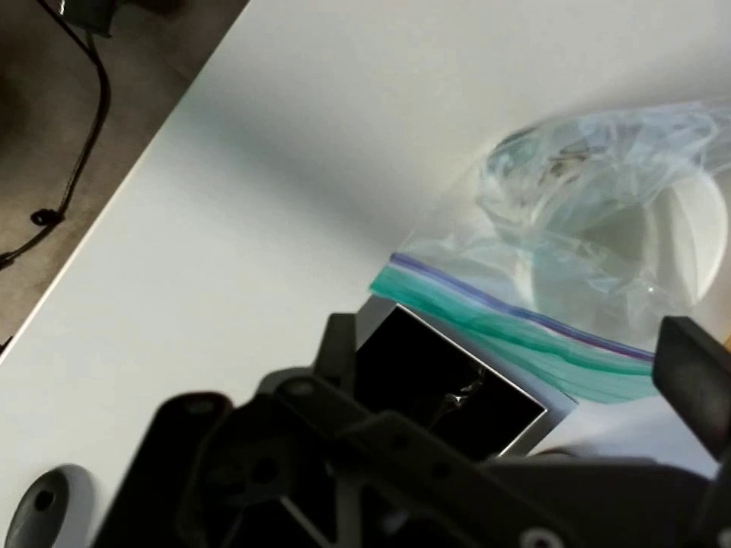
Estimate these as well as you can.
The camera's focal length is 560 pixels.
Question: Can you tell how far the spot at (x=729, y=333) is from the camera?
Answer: 403 millimetres

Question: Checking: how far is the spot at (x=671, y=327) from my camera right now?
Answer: 146 millimetres

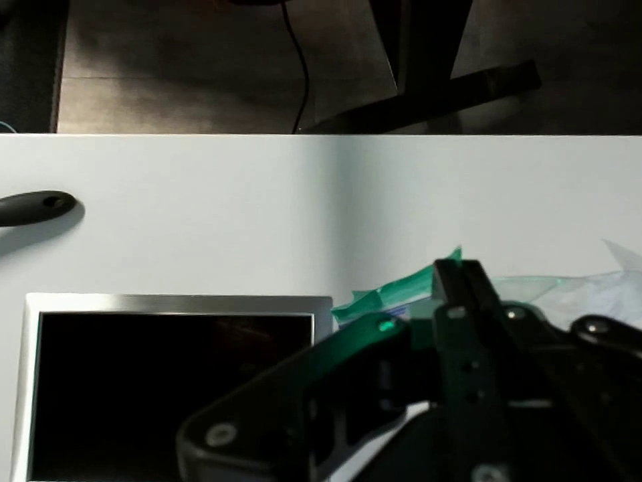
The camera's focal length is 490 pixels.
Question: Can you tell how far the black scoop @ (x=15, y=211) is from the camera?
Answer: 471 millimetres

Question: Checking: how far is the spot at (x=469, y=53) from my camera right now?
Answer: 1310 millimetres

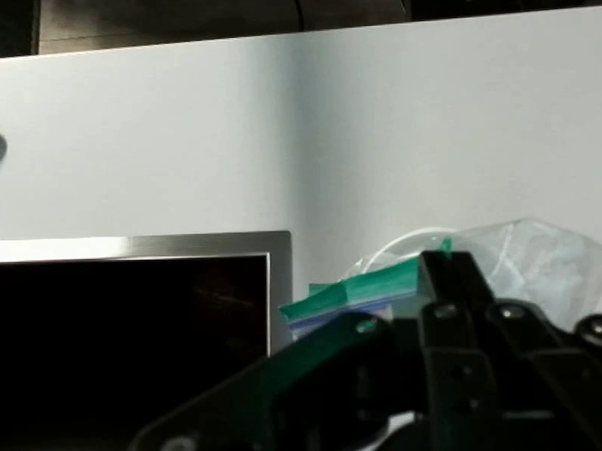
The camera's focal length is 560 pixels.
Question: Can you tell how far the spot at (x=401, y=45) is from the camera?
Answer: 410 millimetres

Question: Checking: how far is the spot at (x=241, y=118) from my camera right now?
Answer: 433 millimetres

